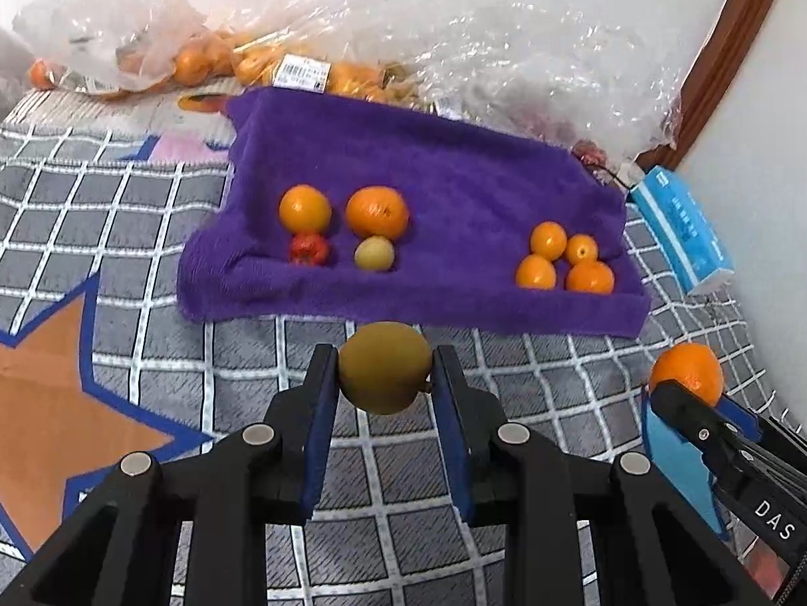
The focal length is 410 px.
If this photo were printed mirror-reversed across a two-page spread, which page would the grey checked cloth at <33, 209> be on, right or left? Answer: right
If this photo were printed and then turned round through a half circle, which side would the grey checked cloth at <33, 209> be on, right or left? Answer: right
